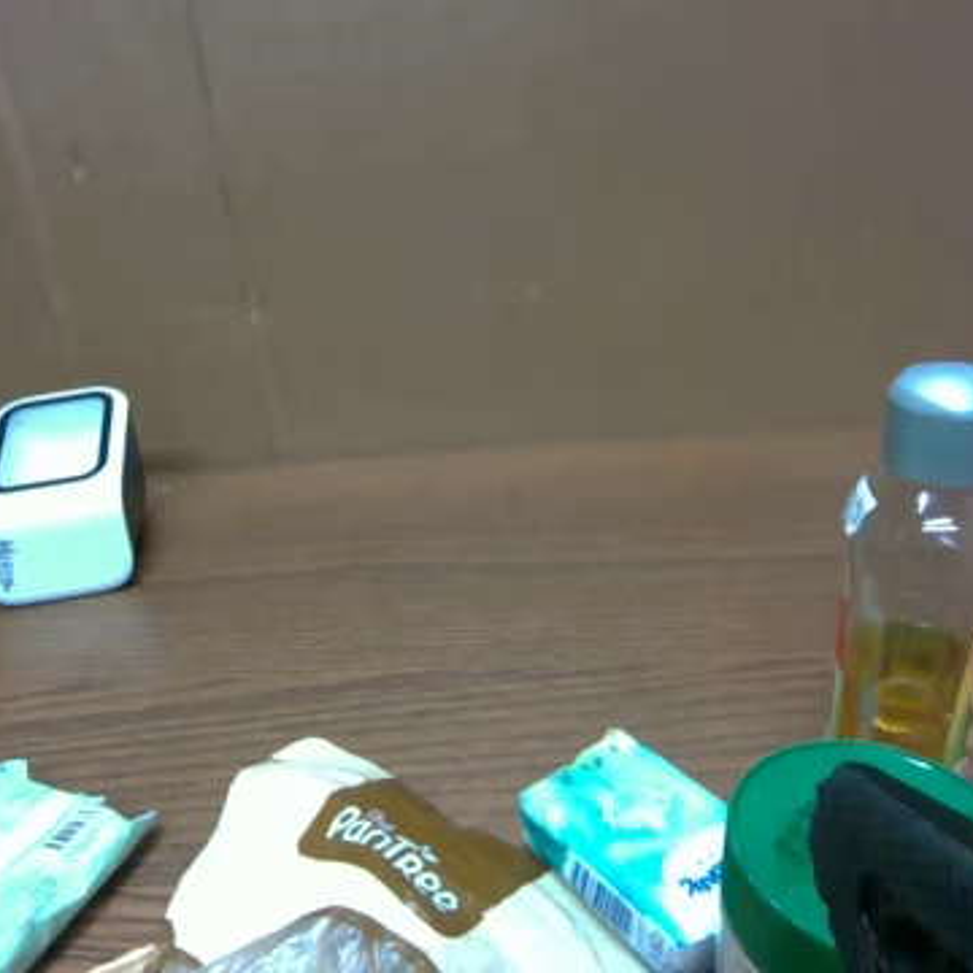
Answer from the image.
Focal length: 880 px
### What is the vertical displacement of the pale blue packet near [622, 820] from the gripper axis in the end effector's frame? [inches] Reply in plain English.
Offset is 5.8 inches down.

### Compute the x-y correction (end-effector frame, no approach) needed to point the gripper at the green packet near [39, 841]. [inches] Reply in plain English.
About 5.1 inches left and 7.0 inches down.

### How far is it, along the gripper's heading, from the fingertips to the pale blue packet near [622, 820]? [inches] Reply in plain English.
5.6 inches in the pointing direction.

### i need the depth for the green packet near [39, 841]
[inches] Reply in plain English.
12.4 inches, roughly.

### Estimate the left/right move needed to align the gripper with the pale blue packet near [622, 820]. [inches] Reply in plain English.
Estimate: 2.9 inches right.

